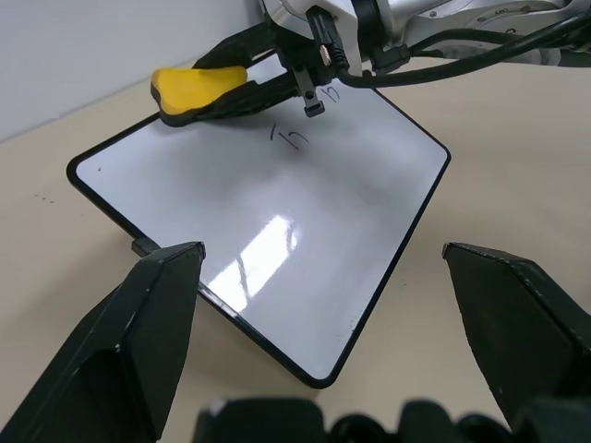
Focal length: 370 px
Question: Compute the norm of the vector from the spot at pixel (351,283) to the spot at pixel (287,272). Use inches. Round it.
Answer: 2 in

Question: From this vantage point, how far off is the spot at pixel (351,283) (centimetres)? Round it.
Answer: 25 cm

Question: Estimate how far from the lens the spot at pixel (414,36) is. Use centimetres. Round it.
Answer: 23 cm

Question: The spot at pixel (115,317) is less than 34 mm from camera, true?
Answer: no

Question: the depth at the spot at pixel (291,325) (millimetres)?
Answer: 218 mm

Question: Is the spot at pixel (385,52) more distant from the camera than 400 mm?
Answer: no

